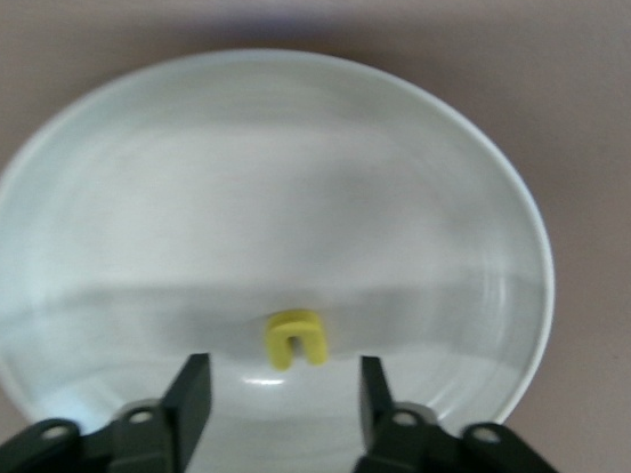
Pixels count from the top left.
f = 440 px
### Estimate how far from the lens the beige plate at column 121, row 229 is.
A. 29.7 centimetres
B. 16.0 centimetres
B

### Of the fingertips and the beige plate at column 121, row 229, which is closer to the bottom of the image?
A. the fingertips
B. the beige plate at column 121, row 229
A

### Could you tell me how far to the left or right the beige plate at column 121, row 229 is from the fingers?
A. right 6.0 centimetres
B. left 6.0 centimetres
B

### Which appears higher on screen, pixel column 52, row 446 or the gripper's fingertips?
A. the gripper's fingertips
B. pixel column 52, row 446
A

